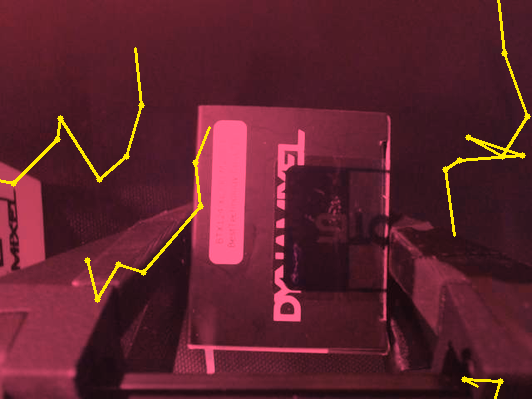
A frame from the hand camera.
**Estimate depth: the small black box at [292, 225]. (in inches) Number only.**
5.3

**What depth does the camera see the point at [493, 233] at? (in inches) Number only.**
7.3

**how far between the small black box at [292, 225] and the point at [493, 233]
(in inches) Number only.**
3.5

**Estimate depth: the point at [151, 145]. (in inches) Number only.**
7.3

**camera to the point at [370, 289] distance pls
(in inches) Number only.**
5.1

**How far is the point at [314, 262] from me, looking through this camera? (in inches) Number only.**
5.2

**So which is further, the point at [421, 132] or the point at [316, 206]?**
point at [421, 132]

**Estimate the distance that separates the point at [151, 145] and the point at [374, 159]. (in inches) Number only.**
3.3

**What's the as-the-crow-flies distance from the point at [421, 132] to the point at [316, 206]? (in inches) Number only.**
2.9

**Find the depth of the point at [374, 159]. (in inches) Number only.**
5.3

